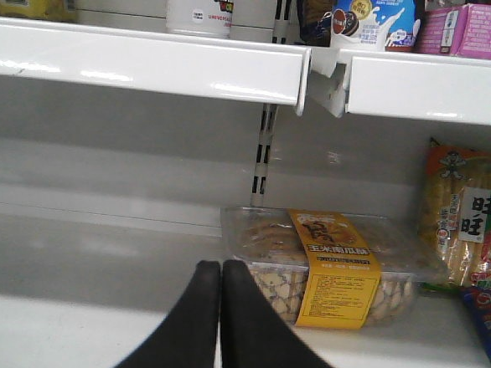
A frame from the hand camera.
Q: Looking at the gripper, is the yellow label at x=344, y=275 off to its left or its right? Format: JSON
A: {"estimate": "right"}
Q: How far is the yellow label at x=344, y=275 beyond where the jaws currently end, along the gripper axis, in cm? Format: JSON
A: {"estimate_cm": 25.5}
